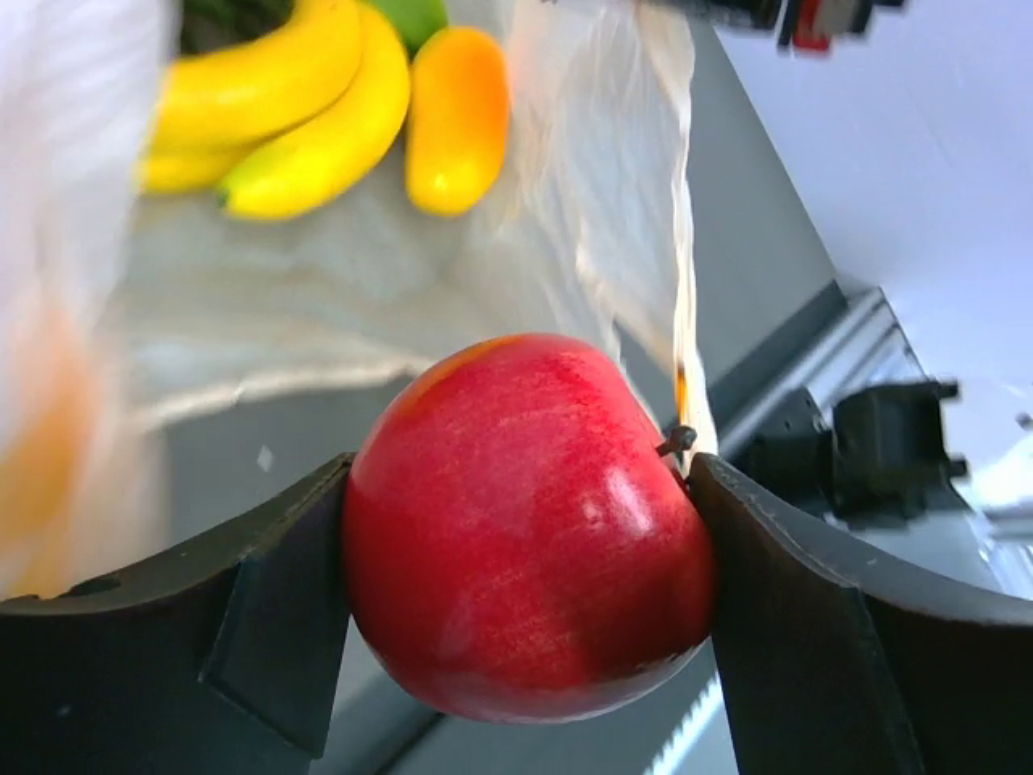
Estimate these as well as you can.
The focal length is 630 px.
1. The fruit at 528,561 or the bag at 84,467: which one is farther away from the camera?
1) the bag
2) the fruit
1)
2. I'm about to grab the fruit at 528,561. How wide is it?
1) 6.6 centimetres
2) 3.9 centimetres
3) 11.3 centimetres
1)
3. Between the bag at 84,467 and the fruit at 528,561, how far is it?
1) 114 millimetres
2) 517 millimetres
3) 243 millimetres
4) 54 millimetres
3)
